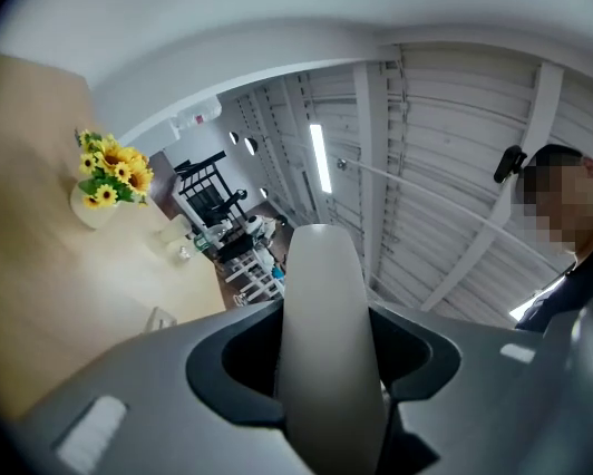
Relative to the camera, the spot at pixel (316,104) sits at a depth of 2.469 m.
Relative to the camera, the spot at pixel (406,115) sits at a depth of 1.361 m.
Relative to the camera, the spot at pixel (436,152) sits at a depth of 1.325 m.
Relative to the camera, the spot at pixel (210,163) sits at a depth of 3.609 m.
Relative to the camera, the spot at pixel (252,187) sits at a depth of 5.651 m.
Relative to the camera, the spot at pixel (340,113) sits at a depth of 2.173 m.
